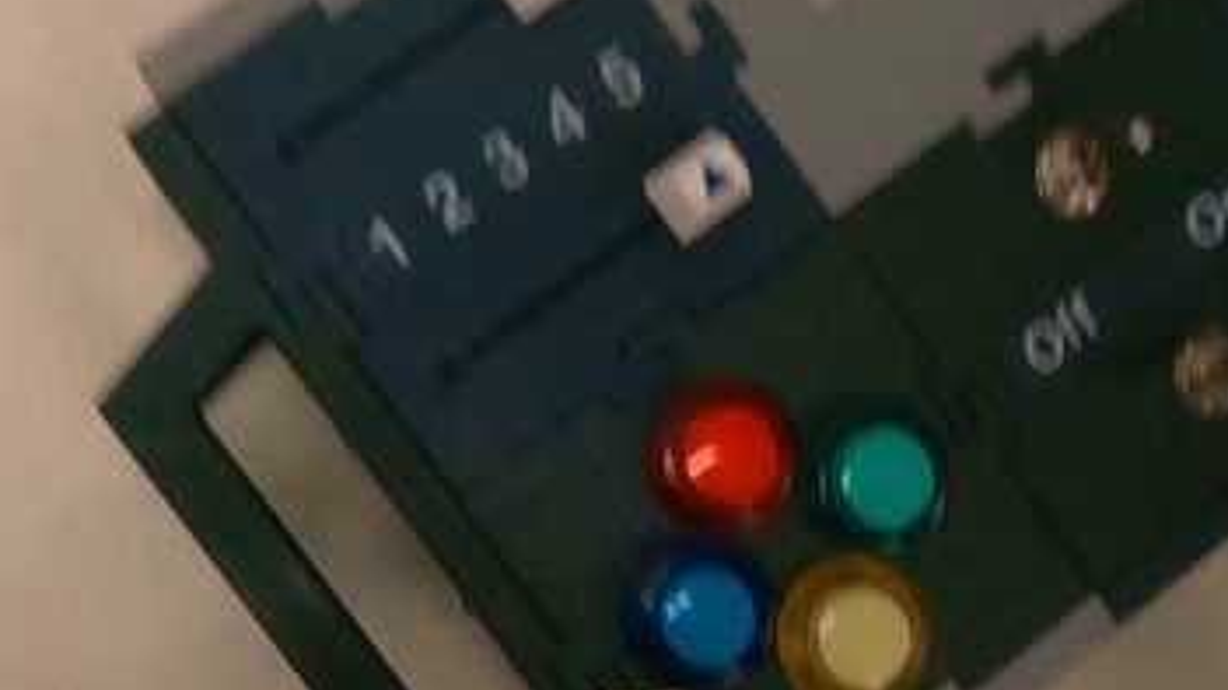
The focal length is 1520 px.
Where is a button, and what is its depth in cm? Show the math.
Pixel: (725, 432)
Opposite edges: (724, 383), (724, 527)
Size in pixels = 527 - 383 = 144 px
Physical size ≈ 2.9 cm
Depth = focal length × physical size / size in pixels = 1520 × 2.9 / 144 = 30.6 cm
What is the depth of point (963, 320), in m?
0.325
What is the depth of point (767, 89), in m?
0.319
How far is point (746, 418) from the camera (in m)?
0.310
